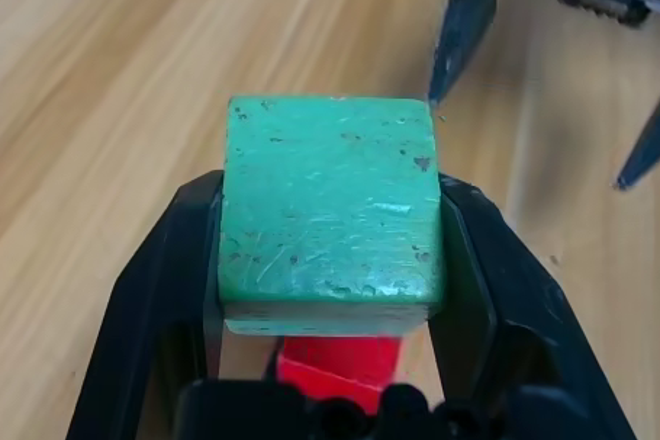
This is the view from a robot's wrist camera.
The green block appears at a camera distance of 102 millimeters.
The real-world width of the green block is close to 39 millimeters.
